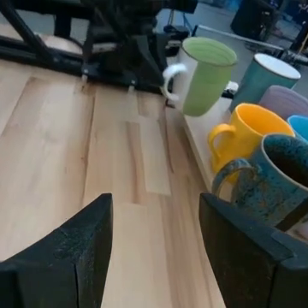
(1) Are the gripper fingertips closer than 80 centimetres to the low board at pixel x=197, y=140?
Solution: Yes.
